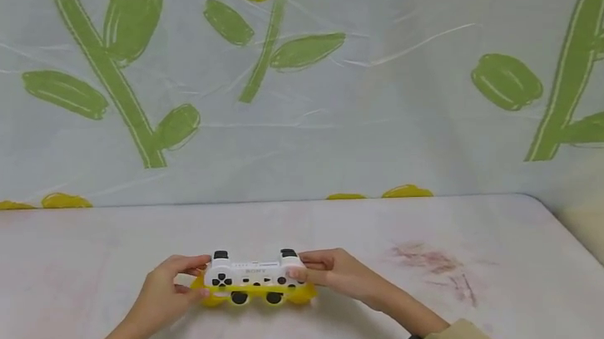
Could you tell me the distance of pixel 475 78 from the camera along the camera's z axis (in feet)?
1.964

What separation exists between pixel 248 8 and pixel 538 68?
39.5 cm

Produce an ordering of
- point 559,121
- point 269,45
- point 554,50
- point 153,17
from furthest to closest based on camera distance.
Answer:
point 559,121, point 554,50, point 269,45, point 153,17

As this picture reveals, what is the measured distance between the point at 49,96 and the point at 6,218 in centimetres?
32.3

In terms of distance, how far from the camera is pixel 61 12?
426 mm

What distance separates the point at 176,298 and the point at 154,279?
38 mm

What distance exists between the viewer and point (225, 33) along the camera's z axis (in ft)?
1.566

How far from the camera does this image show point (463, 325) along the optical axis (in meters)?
0.435

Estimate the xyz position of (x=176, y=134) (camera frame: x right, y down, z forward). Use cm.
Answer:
(-19.3, -6.0, 57.7)

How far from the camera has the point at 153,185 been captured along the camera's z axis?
652mm

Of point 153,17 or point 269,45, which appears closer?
point 153,17

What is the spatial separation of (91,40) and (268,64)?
0.237 metres

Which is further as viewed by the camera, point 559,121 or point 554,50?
point 559,121

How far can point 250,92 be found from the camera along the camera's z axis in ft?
1.776

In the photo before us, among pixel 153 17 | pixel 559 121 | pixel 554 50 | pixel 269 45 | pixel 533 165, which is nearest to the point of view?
pixel 153 17

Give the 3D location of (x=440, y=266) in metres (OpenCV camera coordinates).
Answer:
(0.198, 0.159, 0.647)

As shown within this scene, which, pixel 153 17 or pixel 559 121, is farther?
pixel 559 121

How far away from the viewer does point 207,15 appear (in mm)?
460

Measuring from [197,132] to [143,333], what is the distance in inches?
12.46

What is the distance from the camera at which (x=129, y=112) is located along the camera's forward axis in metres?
0.541

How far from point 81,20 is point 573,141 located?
74.2 centimetres

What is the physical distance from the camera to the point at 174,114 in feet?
1.819

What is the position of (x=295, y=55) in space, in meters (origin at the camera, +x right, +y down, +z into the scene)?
(-0.011, -0.162, 0.514)
